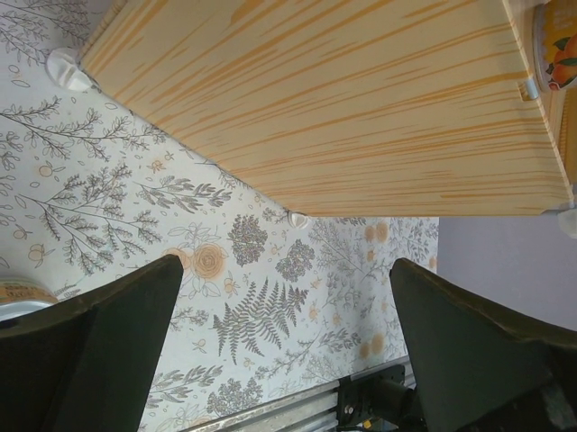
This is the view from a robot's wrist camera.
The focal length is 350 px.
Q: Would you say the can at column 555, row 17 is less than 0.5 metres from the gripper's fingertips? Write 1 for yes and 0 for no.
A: 1
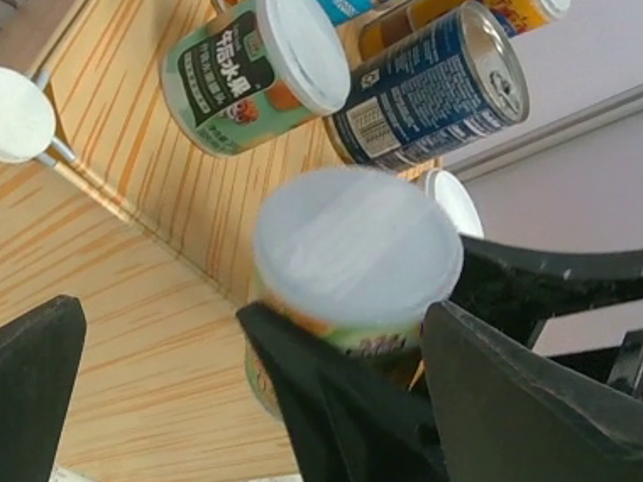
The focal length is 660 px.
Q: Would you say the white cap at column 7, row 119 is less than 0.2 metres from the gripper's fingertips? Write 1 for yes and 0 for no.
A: 1
